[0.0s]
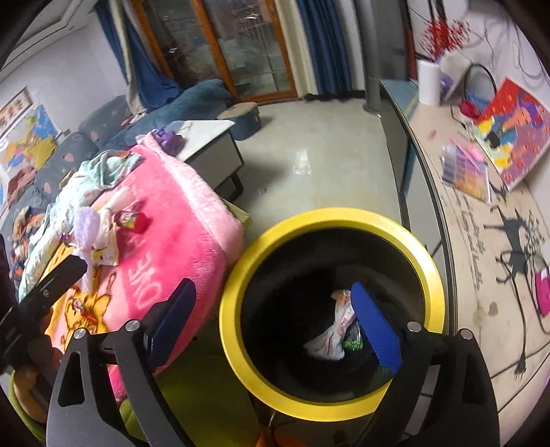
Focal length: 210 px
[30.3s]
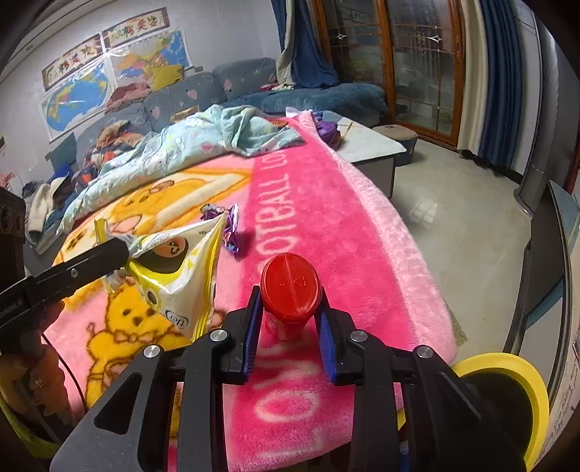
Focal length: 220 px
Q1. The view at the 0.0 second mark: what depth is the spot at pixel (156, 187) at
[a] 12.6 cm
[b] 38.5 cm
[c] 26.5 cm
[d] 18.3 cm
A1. b

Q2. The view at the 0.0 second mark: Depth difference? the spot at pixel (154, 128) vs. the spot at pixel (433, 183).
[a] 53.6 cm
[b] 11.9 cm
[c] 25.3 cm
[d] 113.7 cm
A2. d

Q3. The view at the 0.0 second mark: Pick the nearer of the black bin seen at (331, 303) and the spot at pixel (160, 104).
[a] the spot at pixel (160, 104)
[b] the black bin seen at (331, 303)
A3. b

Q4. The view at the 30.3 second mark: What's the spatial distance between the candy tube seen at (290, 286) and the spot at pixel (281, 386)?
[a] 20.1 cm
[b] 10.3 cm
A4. b

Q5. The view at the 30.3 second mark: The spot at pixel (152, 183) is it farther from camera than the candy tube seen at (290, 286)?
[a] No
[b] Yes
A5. b

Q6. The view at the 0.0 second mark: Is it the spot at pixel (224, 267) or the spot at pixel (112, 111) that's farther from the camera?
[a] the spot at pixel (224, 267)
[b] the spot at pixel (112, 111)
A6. b

